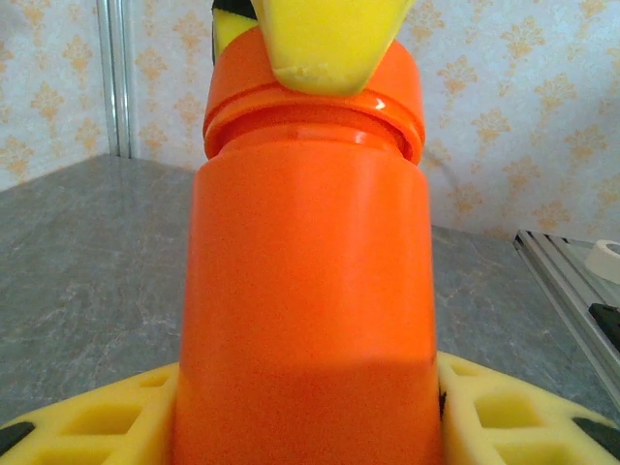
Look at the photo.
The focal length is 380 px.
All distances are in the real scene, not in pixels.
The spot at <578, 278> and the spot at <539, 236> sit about 125 mm from each other.
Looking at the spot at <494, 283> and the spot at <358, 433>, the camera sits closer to the spot at <358, 433>.
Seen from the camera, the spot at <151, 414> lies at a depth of 64 mm.
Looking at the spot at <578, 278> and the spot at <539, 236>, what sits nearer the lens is the spot at <578, 278>.
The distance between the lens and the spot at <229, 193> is 63 mm.
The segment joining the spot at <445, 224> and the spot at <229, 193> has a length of 659 mm.
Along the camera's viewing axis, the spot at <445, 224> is 670 mm out.
